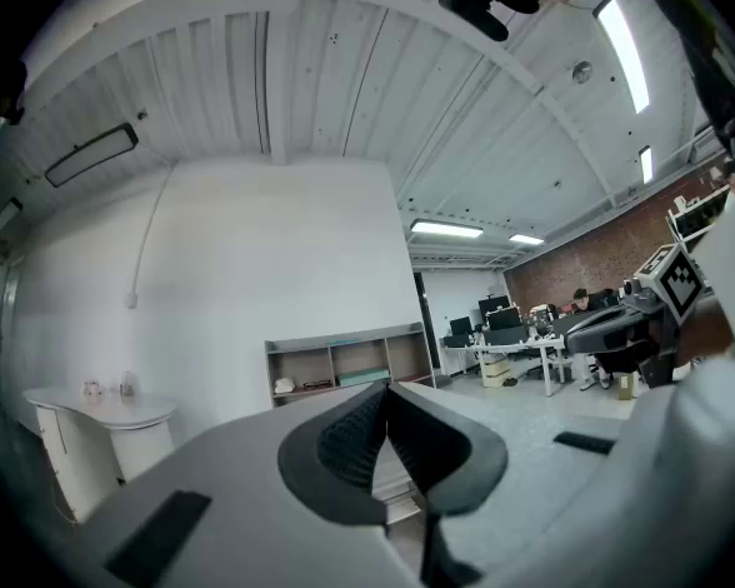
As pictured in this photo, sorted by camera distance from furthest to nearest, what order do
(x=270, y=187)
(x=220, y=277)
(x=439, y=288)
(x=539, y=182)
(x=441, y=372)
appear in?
1. (x=439, y=288)
2. (x=441, y=372)
3. (x=539, y=182)
4. (x=270, y=187)
5. (x=220, y=277)

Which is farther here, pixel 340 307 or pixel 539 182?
pixel 539 182

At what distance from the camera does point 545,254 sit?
3.83 meters

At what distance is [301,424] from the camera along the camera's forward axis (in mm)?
59

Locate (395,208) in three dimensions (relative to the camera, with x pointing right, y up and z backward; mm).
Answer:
(226, 710, -1461)

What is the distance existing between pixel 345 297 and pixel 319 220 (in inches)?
22.37

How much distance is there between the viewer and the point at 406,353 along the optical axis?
3.779 ft

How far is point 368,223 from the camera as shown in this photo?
1.34 m

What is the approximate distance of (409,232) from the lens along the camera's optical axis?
2930 millimetres

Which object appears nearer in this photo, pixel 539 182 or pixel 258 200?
pixel 258 200

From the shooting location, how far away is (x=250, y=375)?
0.89 meters

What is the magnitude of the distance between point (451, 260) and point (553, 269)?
2.90 meters

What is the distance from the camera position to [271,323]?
3.257ft

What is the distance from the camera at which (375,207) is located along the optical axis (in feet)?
4.61

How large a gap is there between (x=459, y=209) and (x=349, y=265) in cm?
226.8

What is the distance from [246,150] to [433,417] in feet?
6.64

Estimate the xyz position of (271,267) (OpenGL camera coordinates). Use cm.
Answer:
(-57.7, 16.0, -107.3)

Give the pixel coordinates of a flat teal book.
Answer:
(364, 379)
